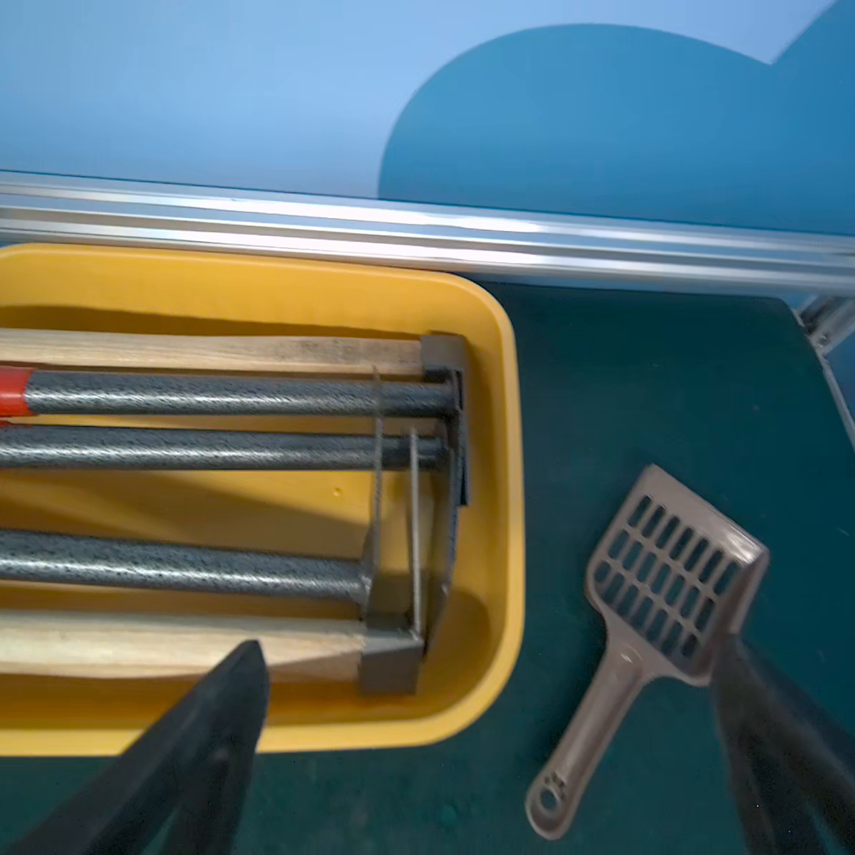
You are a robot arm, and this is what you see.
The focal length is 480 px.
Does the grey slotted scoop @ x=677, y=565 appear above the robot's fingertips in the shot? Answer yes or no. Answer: Yes.
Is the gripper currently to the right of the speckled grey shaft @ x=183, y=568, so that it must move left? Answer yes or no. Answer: Yes.
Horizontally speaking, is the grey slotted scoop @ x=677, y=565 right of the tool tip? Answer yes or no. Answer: Yes.
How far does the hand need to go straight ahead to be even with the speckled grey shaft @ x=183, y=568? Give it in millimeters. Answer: 124 mm.
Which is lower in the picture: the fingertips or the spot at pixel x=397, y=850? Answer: The spot at pixel x=397, y=850.
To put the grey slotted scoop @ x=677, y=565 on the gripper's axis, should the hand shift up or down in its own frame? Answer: Down.
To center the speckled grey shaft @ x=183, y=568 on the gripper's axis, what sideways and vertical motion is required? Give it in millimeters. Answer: Left by 153 mm; down by 88 mm.
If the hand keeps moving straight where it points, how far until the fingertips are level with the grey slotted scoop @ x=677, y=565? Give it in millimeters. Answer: 178 mm.
